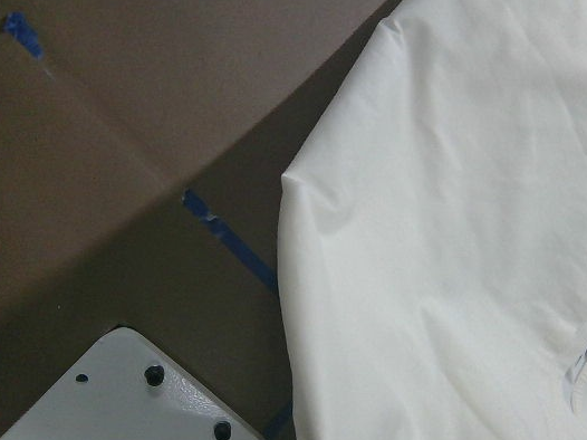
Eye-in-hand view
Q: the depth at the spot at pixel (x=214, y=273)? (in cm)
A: 32.9 cm.
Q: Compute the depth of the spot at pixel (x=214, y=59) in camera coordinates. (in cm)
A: 31.0 cm.
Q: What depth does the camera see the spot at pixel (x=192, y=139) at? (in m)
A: 0.314 m.
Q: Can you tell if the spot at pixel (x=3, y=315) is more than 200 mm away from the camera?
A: Yes.
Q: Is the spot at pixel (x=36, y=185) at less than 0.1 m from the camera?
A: No.
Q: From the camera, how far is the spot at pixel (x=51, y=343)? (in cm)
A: 31.0 cm.
